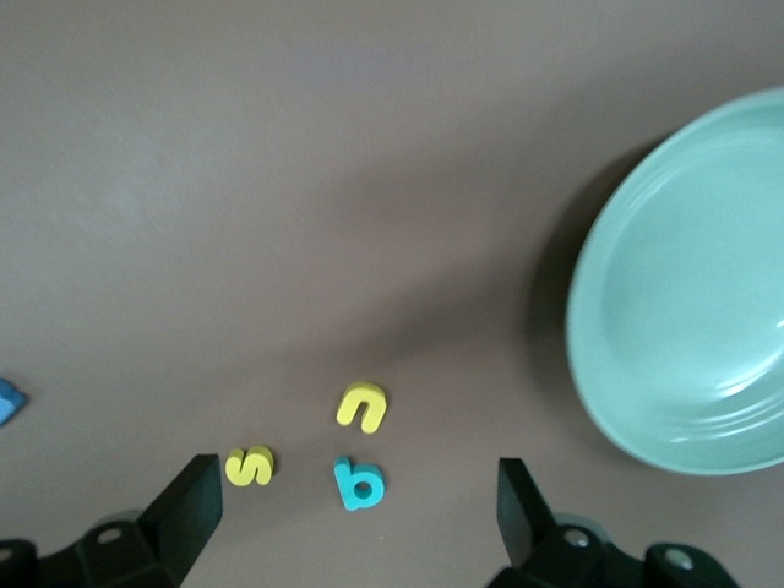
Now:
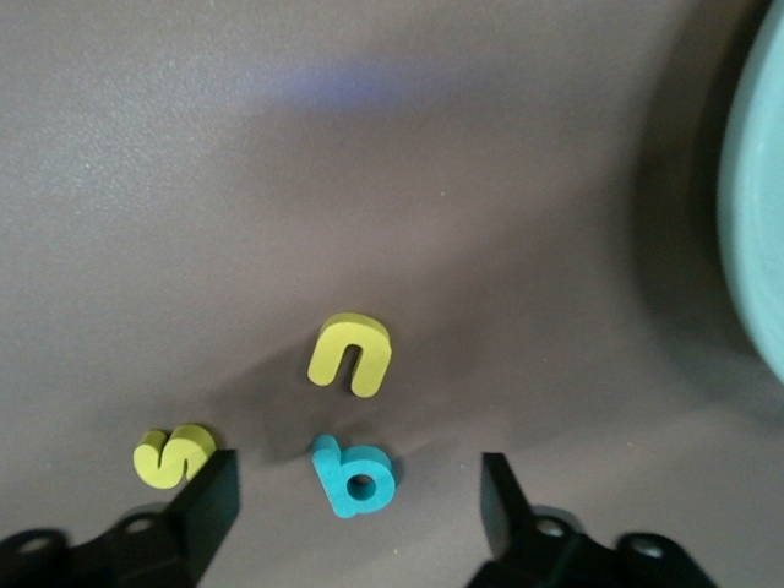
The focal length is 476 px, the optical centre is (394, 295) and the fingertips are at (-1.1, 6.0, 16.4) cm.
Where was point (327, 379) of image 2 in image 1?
[347, 421]
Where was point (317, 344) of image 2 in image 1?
[343, 400]
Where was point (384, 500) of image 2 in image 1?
[376, 500]
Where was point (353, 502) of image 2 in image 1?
[357, 500]
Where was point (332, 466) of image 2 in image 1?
[346, 475]
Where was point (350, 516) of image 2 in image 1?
[354, 509]
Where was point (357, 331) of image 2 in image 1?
[367, 393]
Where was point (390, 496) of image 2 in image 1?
[380, 497]
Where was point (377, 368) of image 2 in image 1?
[377, 416]
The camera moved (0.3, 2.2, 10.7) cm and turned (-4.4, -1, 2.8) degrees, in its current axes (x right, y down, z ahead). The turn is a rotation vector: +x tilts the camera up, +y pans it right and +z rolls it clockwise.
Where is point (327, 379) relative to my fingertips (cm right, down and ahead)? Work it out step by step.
In image 1: (347, 421)
Lens distortion: small
Without the rotation = (347, 421) rotated by (4.4, 1, -2.8) degrees = (361, 384)
Disparity in x = 361 - 327 = 34 px
Pixels from centre = 361 - 394 = -33 px
Depth = (focal length * move right - pixels from centre * move ahead) / disparity = (476 * 0.3 - (-33) * 10.7) / 34 = (142.8 - (-353.1)) / 34 = 495.9 / 34 = 14.6 cm
Right of the camera = (x - centre x) * depth / focal length = (327 - 394) * 14.6 / 476 = -2.1 cm
Down from the camera = (y - centre y) * depth / focal length = (379 - 295) * 14.6 / 476 = 2.6 cm
Offset = (right, down, depth) - fingertips = (-2.1, 2.6, 14.6) - (-1.1, 6.0, 16.4) = (-1.0, -3.4, -1.8) cm
Would the fingertips close on that exact spot? no
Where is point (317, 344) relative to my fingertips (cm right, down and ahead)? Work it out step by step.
In image 1: (343, 400)
Lens distortion: small
Without the rotation = (343, 400) rotated by (4.4, 1, -2.8) degrees = (356, 364)
Disparity in x = 356 - 317 = 39 px
Pixels from centre = 356 - 394 = -38 px
Depth = (focal length * move right - pixels from centre * move ahead) / disparity = (476 * 0.3 - (-38) * 10.7) / 39 = (142.8 - (-406.6)) / 39 = 549.4 / 39 = 14.1 cm
Right of the camera = (x - centre x) * depth / focal length = (317 - 394) * 14.1 / 476 = -2.3 cm
Down from the camera = (y - centre y) * depth / focal length = (344 - 295) * 14.1 / 476 = 1.5 cm
Offset = (right, down, depth) - fingertips = (-2.3, 1.5, 14.1) - (-1.1, 6.0, 16.4) = (-1.2, -4.5, -2.3) cm
Would the fingertips close on that exact spot? no
